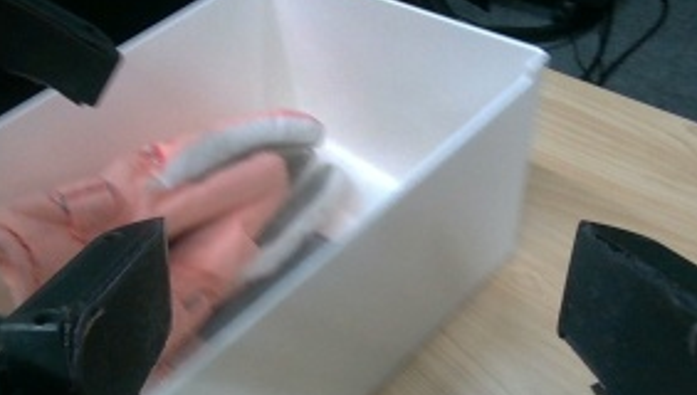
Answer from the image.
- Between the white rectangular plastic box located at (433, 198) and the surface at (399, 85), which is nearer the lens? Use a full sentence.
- In the comparison between the surface at (399, 85) and the white rectangular plastic box located at (433, 198), the closer to the camera is the white rectangular plastic box located at (433, 198).
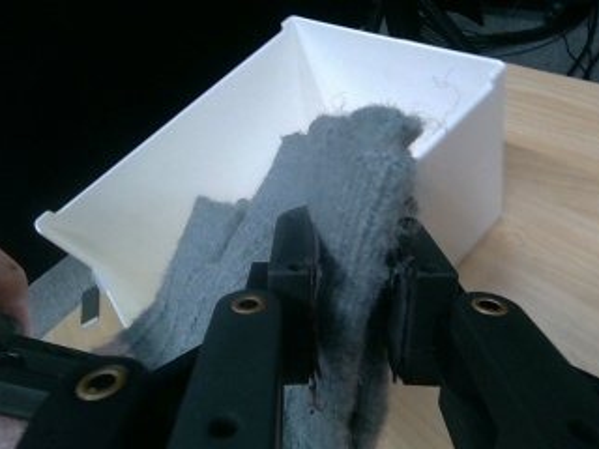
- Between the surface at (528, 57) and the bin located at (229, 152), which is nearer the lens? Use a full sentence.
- In the comparison between the bin located at (229, 152) and the surface at (528, 57), the closer to the camera is the bin located at (229, 152).
